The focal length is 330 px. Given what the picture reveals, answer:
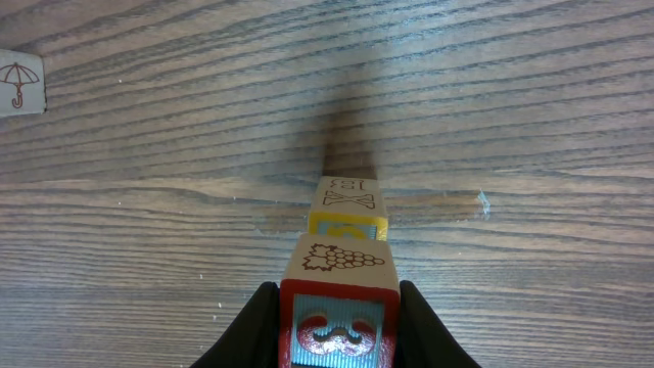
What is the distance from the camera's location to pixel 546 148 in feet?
0.550

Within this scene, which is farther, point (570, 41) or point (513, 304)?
point (513, 304)

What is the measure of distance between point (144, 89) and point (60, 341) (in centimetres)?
19.4

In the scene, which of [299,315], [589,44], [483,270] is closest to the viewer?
[299,315]

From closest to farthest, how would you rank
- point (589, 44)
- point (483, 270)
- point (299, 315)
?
point (299, 315) → point (589, 44) → point (483, 270)

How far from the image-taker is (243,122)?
177 mm

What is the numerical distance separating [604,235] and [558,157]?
53 millimetres

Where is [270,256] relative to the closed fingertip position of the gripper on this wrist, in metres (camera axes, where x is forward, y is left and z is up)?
(0.103, 0.034, -0.009)

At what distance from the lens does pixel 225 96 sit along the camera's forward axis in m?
0.174

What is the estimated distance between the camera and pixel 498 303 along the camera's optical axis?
0.196m

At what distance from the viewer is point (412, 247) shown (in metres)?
0.190

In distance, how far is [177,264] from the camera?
20.6cm

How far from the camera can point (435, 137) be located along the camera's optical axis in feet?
0.560

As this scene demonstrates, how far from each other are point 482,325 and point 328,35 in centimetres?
18.9

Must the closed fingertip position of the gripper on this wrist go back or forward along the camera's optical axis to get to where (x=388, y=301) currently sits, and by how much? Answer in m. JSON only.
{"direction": "back", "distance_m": 0.017}

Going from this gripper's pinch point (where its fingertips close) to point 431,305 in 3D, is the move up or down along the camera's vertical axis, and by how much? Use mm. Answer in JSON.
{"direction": "down", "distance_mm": 39}

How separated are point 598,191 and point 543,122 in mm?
49

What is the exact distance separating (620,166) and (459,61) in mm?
99

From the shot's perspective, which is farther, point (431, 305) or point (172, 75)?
point (431, 305)

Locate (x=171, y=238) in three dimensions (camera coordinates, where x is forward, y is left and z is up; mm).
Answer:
(201, 95, -33)

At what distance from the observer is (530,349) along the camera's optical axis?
0.666ft

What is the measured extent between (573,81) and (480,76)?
1.73 inches

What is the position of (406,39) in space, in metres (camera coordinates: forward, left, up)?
(0.158, -0.037, 0.070)

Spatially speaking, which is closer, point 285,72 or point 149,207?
point 285,72

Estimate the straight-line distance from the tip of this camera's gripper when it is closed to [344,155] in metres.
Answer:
0.096

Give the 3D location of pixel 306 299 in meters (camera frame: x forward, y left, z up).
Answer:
(0.079, 0.005, -0.027)

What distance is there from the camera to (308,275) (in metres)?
0.081
